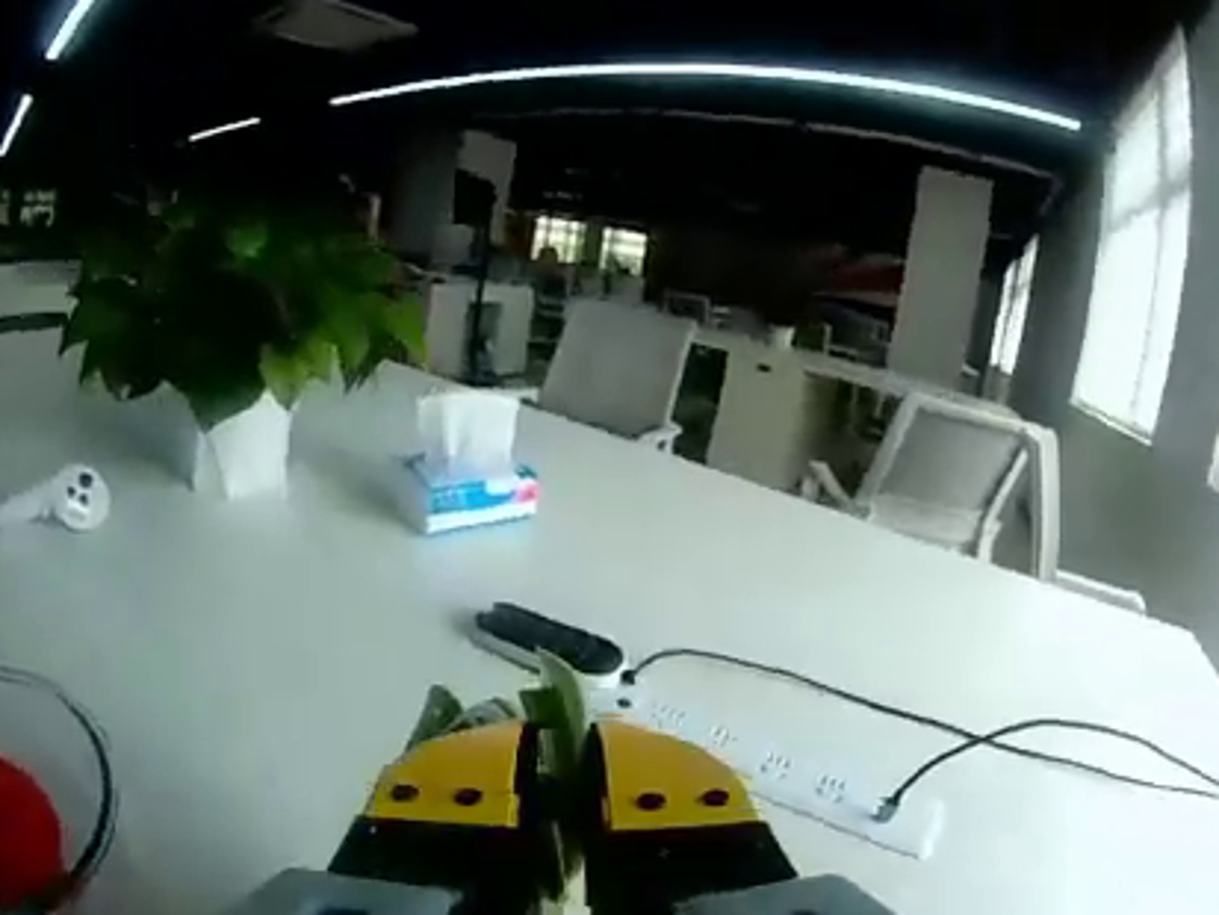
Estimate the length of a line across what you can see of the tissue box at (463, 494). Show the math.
Real size ~ 14.8 cm
Endpoints: (402, 494), (538, 494)
Size in pixels = 538 - 402 = 136 px
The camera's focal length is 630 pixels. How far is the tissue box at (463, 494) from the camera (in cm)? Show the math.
Depth = focal length * real size / size in pixels = 630 * 14.8 / 136 = 68.6 cm
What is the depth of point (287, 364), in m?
0.501
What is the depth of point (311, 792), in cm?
28.3
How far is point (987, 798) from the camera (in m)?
0.320
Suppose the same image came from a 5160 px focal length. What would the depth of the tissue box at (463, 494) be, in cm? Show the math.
Depth = focal length * real size / size in pixels = 5160 * 14.8 / 136 = 561.5 cm
